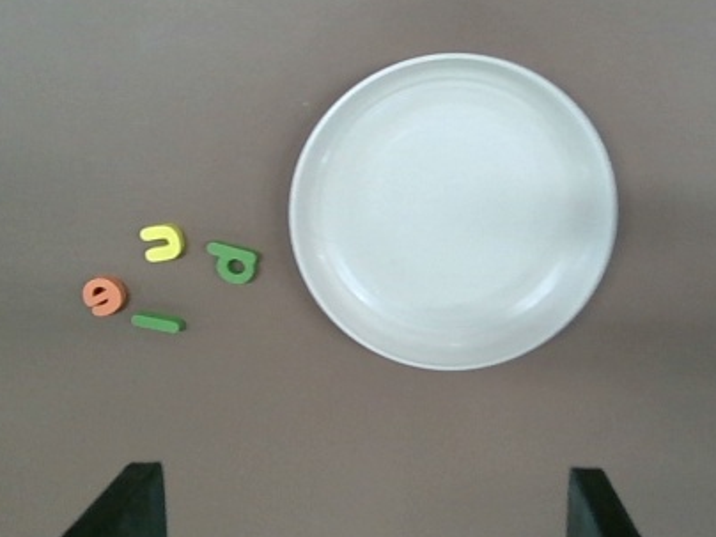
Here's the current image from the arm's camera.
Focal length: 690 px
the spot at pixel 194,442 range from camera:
50.6 centimeters
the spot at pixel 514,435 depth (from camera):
47.8 centimeters
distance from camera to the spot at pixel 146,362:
49.2 centimeters
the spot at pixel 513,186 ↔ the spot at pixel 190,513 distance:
33.3 centimeters
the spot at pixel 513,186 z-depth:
42.5 centimeters
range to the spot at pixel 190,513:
52.3 centimeters
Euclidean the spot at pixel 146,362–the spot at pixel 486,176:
26.6 centimeters
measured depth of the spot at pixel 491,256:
44.0 centimeters
